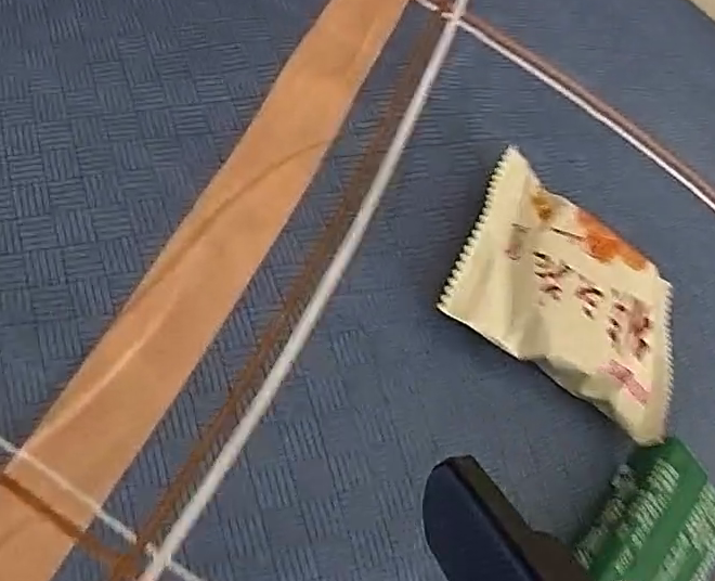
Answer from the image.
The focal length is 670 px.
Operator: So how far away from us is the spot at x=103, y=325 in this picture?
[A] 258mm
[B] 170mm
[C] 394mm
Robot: B
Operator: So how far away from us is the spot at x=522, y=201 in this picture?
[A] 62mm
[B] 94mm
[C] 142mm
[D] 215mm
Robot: D
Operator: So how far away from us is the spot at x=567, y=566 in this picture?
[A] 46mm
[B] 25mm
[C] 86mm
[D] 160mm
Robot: C
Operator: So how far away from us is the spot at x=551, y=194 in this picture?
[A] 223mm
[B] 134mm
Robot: A
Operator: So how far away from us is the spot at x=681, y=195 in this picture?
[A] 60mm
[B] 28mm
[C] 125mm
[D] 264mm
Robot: D
